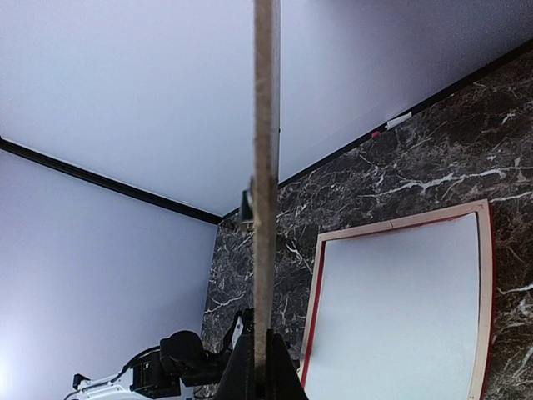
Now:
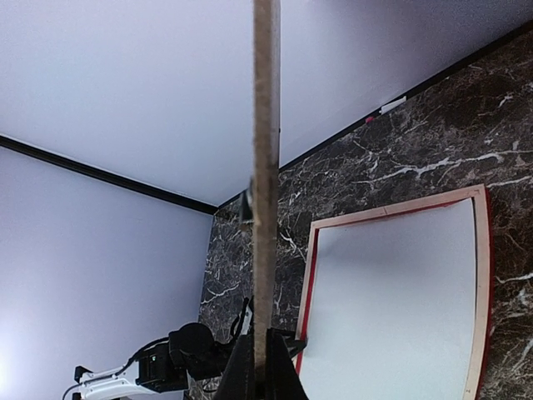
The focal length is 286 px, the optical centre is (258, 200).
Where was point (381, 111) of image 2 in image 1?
[386, 126]
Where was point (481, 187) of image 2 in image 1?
[484, 201]
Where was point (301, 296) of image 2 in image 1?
[307, 307]
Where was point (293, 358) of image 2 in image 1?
[300, 367]
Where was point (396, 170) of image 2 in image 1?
[402, 184]
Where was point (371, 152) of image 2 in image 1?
[377, 167]
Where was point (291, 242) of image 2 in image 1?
[297, 254]
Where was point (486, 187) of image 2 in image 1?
[489, 201]
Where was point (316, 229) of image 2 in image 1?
[323, 241]
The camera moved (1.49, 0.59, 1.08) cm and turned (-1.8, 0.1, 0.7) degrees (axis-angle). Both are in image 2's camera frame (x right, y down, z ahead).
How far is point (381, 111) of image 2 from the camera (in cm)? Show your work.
In image 1: (386, 126)
Lens distortion: too large to triangulate
Estimated depth ≈ 50.4 cm
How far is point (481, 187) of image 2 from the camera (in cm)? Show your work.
In image 1: (484, 201)
Lens distortion: too large to triangulate
Estimated depth ≈ 27.5 cm
